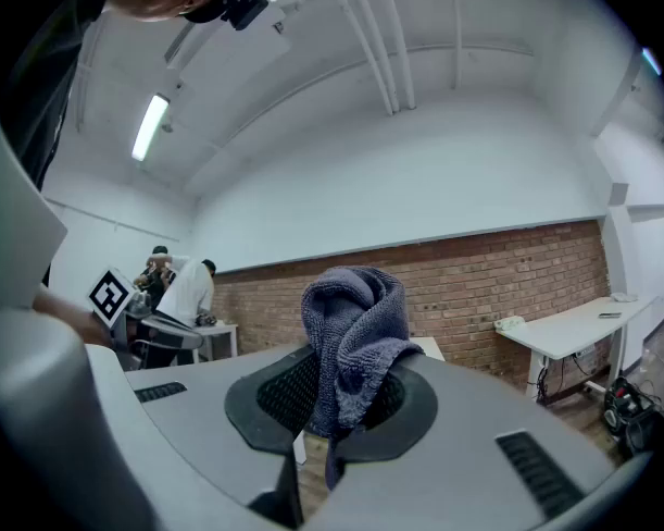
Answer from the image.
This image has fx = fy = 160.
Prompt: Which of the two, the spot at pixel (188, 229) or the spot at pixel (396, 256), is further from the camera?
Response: the spot at pixel (188, 229)

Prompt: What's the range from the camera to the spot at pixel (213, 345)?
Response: 205 centimeters

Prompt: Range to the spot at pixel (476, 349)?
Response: 83 centimeters

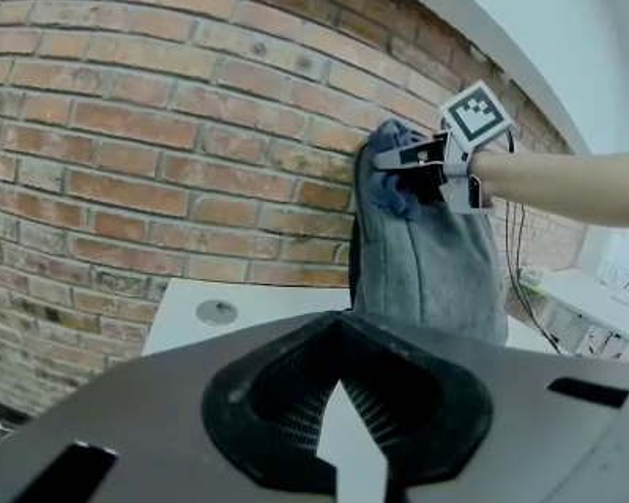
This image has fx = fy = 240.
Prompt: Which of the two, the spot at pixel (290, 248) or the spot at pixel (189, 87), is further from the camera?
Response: the spot at pixel (290, 248)

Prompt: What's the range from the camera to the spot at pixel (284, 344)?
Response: 9 centimeters

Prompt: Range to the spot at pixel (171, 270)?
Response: 43 centimeters

